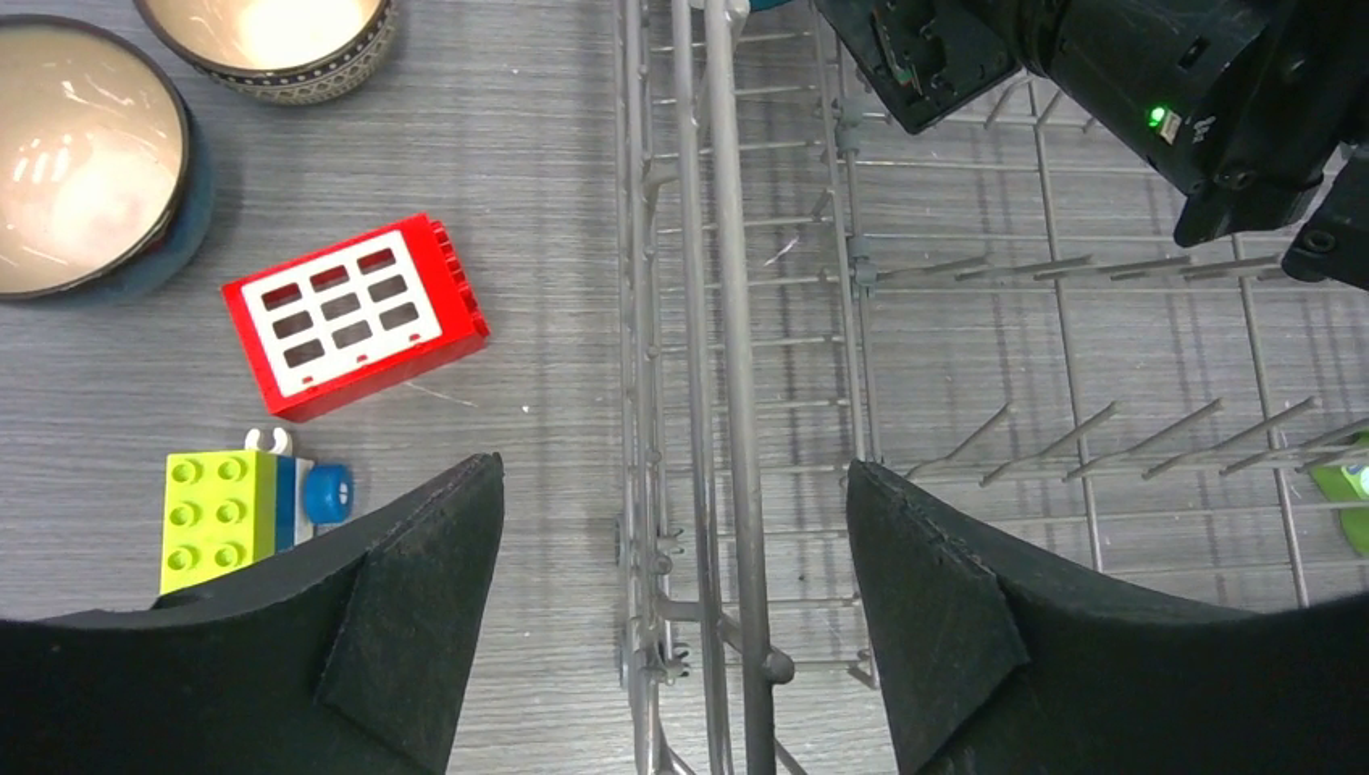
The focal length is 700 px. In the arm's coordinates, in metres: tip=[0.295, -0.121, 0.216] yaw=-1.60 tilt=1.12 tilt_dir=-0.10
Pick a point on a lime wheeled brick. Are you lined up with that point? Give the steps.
Lime wheeled brick: pixel (220, 483)
Going straight down, the gripper lands at: (619, 523)
Offset right in the picture ≈ -0.154 m
Offset up in the picture ≈ 0.010 m
Picture right, in the arm's axes = (cos(yaw), sin(yaw)) = (cos(-1.60), sin(-1.60)) = (-0.029, -1.000)
Picture up, in the arm's axes = (-sin(yaw), cos(yaw)) = (1.000, -0.029)
Move = offset right × picture right + offset up × picture up = -0.154 × (-0.029, -1.000) + 0.010 × (1.000, -0.029) = (0.014, 0.154) m
Target = tip + move = (0.295, -0.121) + (0.014, 0.154) = (0.309, 0.033) m
Distance to move = √(0.014² + 0.154²) = 0.155 m
Lined up (within 0.02 m)? 0.155 ≥ 0.02, so no
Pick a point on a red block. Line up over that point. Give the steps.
Red block: pixel (359, 315)
Going straight down, the gripper lands at: (619, 523)
Offset right in the picture ≈ -0.121 m
Offset up in the picture ≈ 0.090 m
Picture right, in the arm's axes = (cos(yaw), sin(yaw)) = (cos(-1.60), sin(-1.60)) = (-0.029, -1.000)
Picture up, in the arm's axes = (-sin(yaw), cos(yaw)) = (1.000, -0.029)
Move = offset right × picture right + offset up × picture up = -0.121 × (-0.029, -1.000) + 0.090 × (1.000, -0.029) = (0.094, 0.118) m
Target = tip + move = (0.295, -0.121) + (0.094, 0.118) = (0.389, -0.003) m
Distance to move = √(0.094² + 0.118²) = 0.151 m
Already lined up (within 0.02 m)? 0.151 ≥ 0.02, so no
